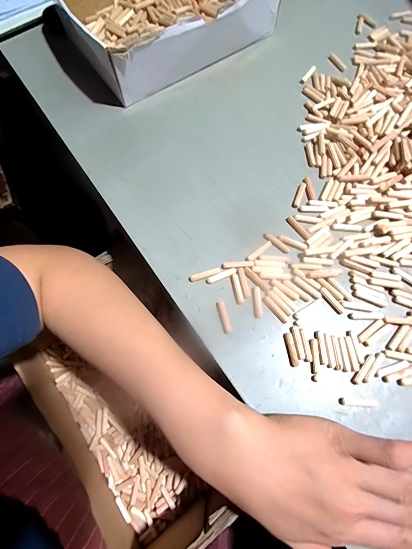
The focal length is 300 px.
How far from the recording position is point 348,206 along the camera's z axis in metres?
0.307

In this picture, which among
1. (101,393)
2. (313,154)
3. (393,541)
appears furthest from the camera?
(101,393)

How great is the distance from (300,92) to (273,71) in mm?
45

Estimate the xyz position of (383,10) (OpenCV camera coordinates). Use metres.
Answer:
(0.240, -0.358, 0.405)

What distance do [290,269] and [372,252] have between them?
8.2 cm

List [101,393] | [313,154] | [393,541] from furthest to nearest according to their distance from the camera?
[101,393] > [313,154] > [393,541]

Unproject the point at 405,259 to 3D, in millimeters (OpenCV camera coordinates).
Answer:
(193, -14, 288)

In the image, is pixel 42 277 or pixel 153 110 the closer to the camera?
pixel 42 277

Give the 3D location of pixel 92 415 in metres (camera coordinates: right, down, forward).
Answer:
(-0.140, 0.174, 0.370)

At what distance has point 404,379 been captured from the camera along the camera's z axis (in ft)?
0.837

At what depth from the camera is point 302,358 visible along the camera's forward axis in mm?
262

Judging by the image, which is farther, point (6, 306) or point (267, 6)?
point (267, 6)

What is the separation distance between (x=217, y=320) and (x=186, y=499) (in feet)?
0.737

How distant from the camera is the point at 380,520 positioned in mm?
205

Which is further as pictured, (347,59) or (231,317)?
(347,59)

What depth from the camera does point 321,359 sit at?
10.29 inches

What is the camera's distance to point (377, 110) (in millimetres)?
327

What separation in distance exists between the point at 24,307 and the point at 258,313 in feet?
0.633

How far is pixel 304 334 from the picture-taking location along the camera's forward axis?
267 mm

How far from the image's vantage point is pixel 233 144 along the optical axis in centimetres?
33.7

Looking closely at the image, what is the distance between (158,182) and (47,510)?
28.4cm

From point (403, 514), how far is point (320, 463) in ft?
0.231

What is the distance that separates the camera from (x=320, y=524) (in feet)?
0.642
